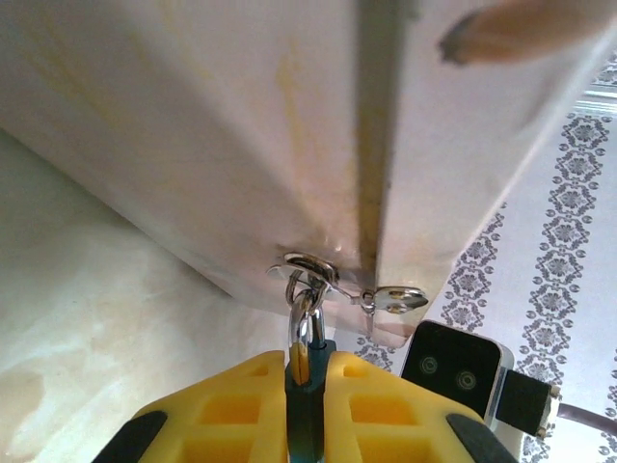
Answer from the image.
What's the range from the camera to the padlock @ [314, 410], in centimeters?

7.4

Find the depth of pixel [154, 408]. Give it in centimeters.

6.5

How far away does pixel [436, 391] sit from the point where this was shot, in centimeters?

17.9

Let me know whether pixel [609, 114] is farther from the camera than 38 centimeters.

yes

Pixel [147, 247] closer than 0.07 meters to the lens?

no

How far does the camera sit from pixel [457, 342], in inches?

7.1

